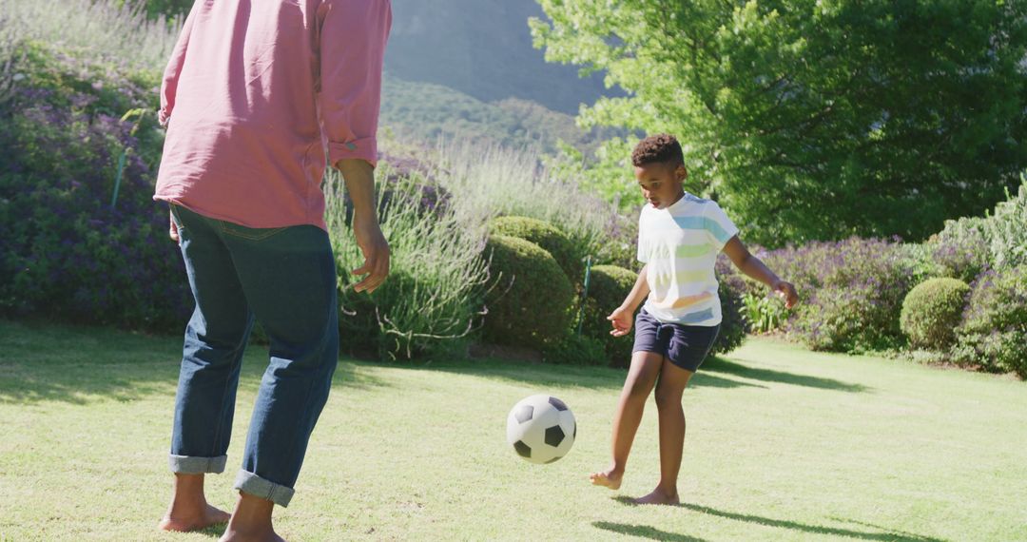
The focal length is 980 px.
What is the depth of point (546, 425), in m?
4.176
